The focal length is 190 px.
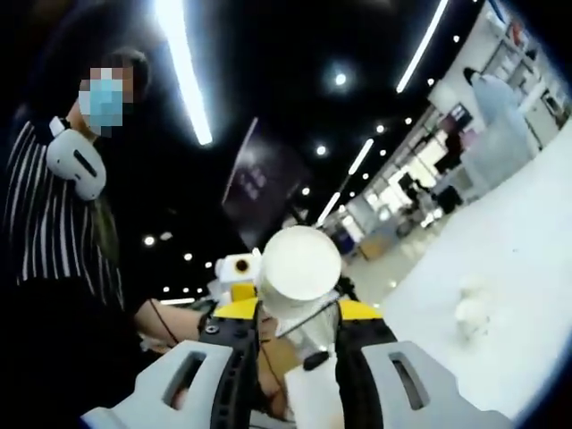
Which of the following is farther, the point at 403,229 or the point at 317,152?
the point at 403,229

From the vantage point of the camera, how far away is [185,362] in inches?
1.77

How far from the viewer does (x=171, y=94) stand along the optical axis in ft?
4.521

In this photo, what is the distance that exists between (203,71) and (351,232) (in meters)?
5.385

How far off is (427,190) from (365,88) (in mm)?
2917

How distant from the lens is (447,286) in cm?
38.2

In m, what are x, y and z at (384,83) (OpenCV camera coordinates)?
(1.738, -2.627, 2.720)

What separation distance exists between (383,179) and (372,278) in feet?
10.028

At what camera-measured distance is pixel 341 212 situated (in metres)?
5.912

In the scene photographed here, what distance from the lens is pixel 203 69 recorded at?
1.342m

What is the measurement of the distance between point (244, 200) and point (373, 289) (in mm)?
3243

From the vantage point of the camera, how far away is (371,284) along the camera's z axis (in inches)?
139.20

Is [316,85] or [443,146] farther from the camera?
[443,146]

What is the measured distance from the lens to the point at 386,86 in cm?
278.3

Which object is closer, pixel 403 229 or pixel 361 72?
pixel 361 72

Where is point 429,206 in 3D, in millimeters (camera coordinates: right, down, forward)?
(3403, -281, 3972)

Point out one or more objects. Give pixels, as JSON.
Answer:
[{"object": "person", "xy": [54, 241]}]

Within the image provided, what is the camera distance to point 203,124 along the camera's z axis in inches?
59.98
